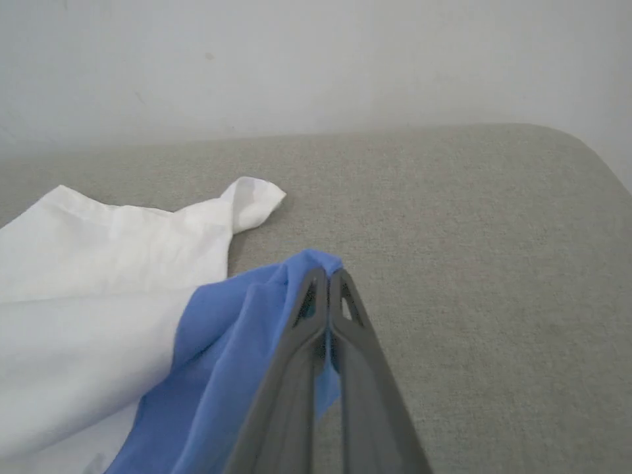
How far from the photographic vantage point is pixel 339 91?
1.501ft

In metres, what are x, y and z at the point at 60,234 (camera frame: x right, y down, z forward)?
(-0.232, -0.002, 0.298)

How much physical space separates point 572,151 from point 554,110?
0.18m

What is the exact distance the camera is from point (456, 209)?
277 mm

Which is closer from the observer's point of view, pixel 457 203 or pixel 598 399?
pixel 598 399

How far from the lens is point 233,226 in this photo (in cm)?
26.2

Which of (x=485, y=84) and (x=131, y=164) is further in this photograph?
(x=485, y=84)

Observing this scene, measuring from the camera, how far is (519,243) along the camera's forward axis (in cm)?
25.0

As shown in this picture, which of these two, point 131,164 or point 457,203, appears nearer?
point 457,203

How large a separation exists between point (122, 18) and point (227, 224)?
0.34 metres

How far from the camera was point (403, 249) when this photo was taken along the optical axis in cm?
25.2

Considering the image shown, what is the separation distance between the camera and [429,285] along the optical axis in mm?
232

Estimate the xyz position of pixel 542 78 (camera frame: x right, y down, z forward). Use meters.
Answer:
(0.311, -0.218, 0.423)

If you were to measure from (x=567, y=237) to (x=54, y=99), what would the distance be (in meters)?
0.68

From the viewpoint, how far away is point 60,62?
444mm

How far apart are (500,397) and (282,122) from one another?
449 millimetres

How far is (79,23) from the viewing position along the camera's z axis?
1.312ft

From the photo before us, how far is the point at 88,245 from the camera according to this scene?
284 mm

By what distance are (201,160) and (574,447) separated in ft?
1.26

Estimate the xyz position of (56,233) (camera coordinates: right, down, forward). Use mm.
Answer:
(-237, -3, 300)

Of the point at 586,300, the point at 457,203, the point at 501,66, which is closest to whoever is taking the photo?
the point at 586,300

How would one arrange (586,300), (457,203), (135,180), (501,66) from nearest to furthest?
(586,300)
(457,203)
(135,180)
(501,66)

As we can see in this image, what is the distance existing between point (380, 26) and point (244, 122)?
0.24m
